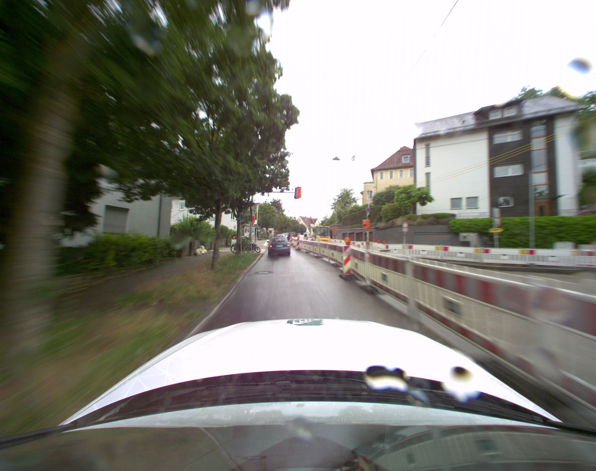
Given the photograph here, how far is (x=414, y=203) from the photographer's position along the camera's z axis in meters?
18.8

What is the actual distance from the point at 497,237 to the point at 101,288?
21.4 meters

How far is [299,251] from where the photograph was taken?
822 inches

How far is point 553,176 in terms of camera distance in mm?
16579

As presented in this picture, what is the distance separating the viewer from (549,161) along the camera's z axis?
658 inches

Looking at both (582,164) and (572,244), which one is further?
(582,164)

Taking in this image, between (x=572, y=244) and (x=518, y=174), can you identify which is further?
(x=518, y=174)

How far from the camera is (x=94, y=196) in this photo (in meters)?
6.60

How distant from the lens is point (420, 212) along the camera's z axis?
20.5m

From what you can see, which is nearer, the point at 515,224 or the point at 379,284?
the point at 379,284

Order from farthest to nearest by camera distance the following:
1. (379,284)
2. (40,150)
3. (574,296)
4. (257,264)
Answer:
(257,264) → (574,296) → (379,284) → (40,150)

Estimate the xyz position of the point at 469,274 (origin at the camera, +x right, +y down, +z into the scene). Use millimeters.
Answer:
(2090, 502, 2782)

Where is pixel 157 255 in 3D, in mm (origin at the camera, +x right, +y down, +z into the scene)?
(-7139, 1020, 11020)

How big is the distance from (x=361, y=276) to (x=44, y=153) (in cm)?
670

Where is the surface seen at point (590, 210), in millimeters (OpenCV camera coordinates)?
(18690, -1527, 14468)

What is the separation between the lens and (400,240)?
61.4ft

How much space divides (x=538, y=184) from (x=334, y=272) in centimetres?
1943

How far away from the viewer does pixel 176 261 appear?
40.8 feet

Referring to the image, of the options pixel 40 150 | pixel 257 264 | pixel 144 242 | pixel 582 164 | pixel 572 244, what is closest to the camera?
pixel 40 150

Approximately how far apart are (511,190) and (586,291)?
13192 millimetres

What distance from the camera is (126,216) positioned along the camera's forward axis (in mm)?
12247

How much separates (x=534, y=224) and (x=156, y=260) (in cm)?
2262

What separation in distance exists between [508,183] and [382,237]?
10403 millimetres
